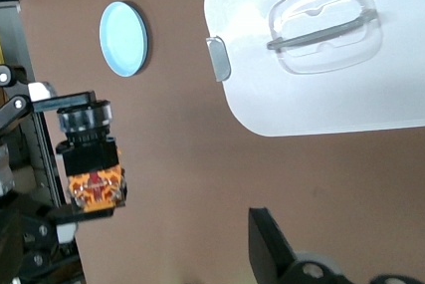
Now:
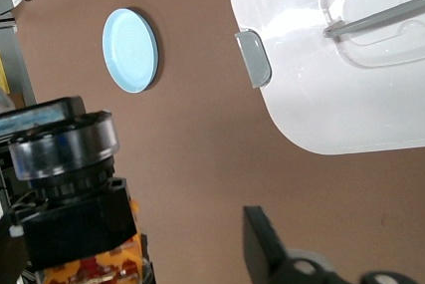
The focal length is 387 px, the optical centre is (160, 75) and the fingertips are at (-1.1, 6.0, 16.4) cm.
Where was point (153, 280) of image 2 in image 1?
[125, 188]
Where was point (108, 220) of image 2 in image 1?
[104, 155]
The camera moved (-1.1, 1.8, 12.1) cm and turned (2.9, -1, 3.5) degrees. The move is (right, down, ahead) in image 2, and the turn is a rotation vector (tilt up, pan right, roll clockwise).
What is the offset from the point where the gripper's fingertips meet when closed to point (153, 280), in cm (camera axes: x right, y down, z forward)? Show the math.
Same point in image 1: (125, 188)
Lens distortion: small
Corrected for the turn = (125, 188) rotated by (-2.9, 1, -3.5) degrees = (139, 211)
Disparity in y = 211 − 280 = -69 px
Pixels from centre = 211 − 75 = 136 px
Depth = (focal length × move down − pixels from centre × move ahead) / disparity = (387 × 1.8 − 136 × 12.1) / (-69) = (696.6 − 1645.6) / (-69) = -949 / (-69) = 13.8 cm
Right of the camera = (x − centre x) × depth / focal length = (153 − 160) × 13.8 / 387 = -0.2 cm
Down from the camera = (y − centre y) × depth / focal length = (280 − 75) × 13.8 / 387 = 7.3 cm
From the fingertips = (right, down, depth) − fingertips = (-0.2, 7.3, 13.8) − (-1.1, 6.0, 16.4) = (0.9, 1.3, -2.6) cm
Between the fingers? maybe
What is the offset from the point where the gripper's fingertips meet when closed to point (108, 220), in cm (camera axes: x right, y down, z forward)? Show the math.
Same point in image 1: (104, 155)
Lens distortion: small
Corrected for the turn = (104, 155) rotated by (-2.9, 1, -3.5) degrees = (116, 179)
Disparity in y = 179 − 220 = -41 px
Pixels from centre = 179 − 75 = 104 px
Depth = (focal length × move down − pixels from centre × move ahead) / disparity = (387 × 1.8 − 104 × 12.1) / (-41) = (696.6 − 1258.4) / (-41) = -561.8 / (-41) = 13.7 cm
Right of the camera = (x − centre x) × depth / focal length = (108 − 160) × 13.7 / 387 = -1.8 cm
Down from the camera = (y − centre y) × depth / focal length = (220 − 75) × 13.7 / 387 = 5.1 cm
From the fingertips = (right, down, depth) − fingertips = (-1.8, 5.1, 13.7) − (-1.1, 6.0, 16.4) = (-0.7, -0.9, -2.7) cm
Between the fingers? maybe
